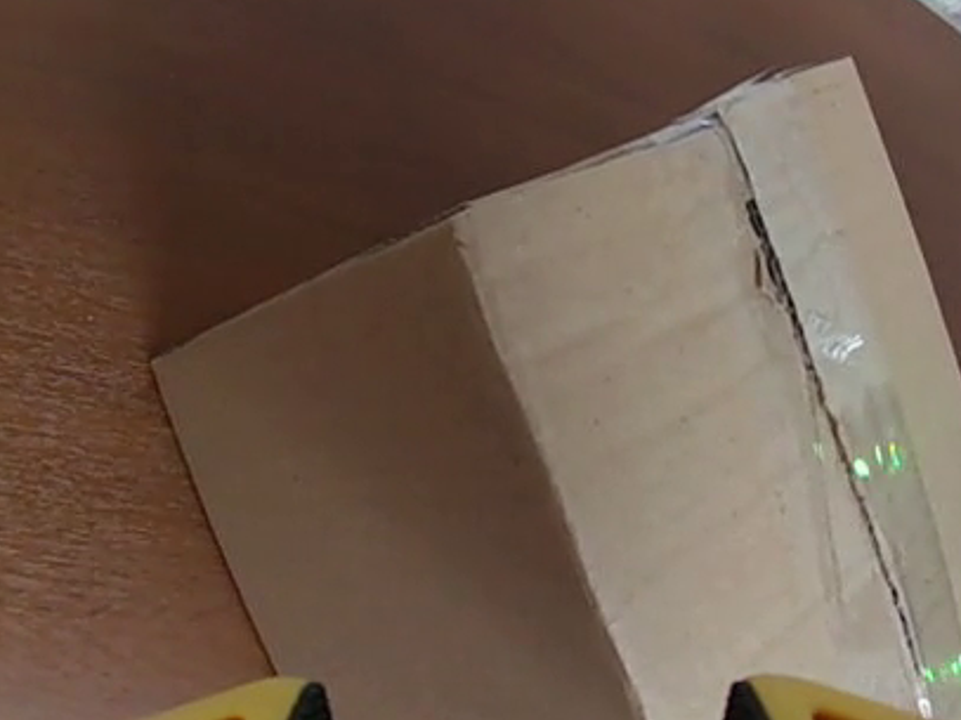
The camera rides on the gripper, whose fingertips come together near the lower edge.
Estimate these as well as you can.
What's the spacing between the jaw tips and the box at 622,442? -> around 0.069 meters
